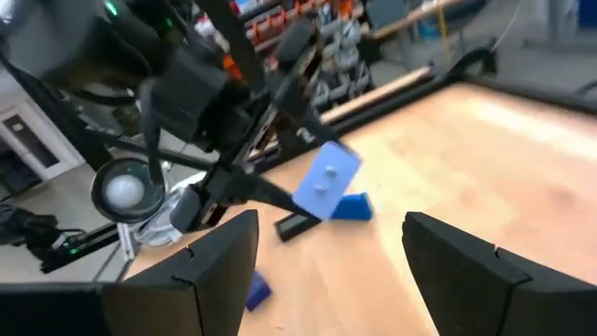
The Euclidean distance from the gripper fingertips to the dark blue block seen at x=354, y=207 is 28.5 cm.
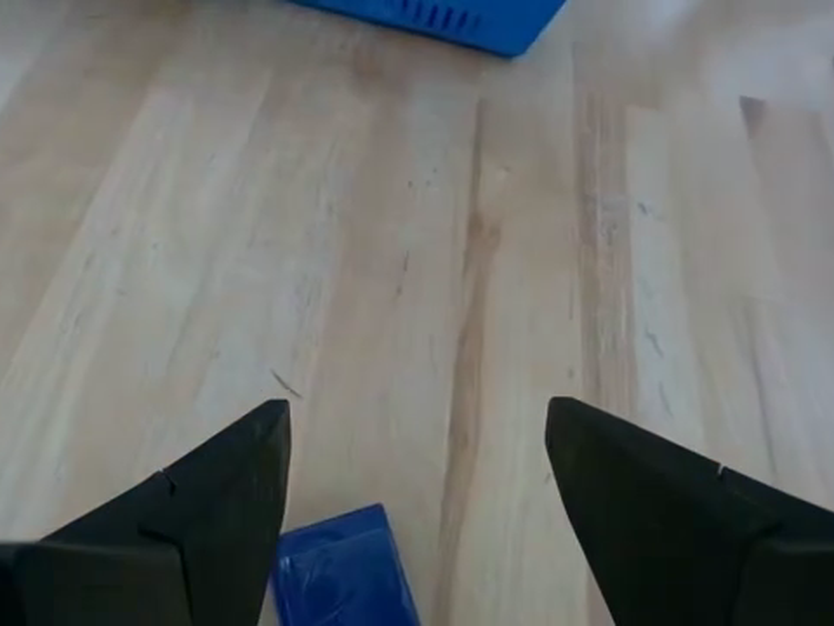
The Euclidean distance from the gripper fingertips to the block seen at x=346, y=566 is 5.8 cm.
